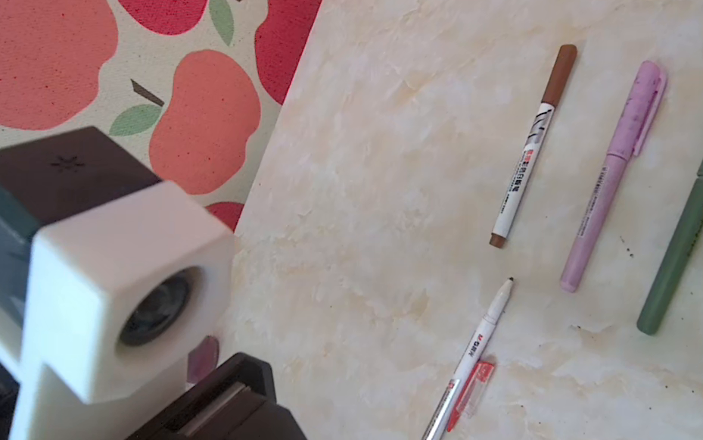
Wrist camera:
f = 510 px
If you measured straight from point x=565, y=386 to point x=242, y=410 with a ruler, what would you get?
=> 20.5 cm
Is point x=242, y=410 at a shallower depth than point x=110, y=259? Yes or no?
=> no
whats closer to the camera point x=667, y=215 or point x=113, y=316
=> point x=113, y=316
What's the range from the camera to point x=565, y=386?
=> 28.6 cm
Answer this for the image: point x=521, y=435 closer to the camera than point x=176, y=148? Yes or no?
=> yes
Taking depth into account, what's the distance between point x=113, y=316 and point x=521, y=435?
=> 27.2 cm
